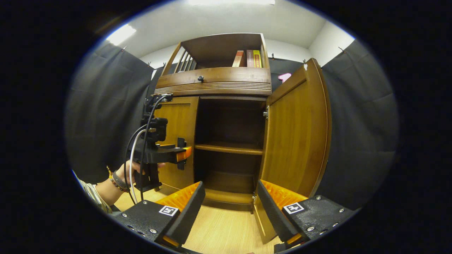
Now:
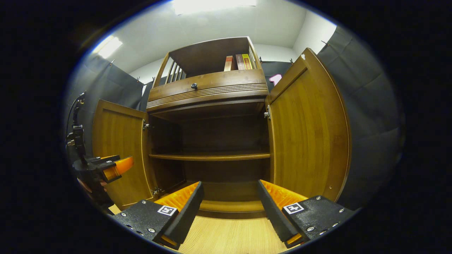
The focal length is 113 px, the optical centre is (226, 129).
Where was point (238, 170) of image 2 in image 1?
[233, 161]
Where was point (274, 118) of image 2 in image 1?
[271, 119]
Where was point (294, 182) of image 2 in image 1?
[276, 182]
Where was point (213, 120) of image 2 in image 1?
[217, 111]
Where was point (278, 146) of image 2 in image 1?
[270, 146]
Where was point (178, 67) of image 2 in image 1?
[189, 56]
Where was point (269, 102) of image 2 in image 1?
[270, 102]
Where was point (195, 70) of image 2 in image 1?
[206, 60]
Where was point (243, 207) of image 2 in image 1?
[230, 197]
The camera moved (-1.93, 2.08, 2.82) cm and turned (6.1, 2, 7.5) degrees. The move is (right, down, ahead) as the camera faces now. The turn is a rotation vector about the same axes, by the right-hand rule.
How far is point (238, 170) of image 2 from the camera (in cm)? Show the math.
Match in image 1: (233, 161)
Lens distortion: too large to triangulate
Depth ≈ 73.5 cm
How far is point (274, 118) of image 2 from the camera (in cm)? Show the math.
Match in image 1: (271, 119)
Lens distortion: small
With the camera's turn undone = (271, 119) rotated by (-6.1, -2, -7.5) degrees = (265, 126)
Parallax in x = 265 - 274 = -9 px, too small to triangulate
Depth ≈ 34.1 cm
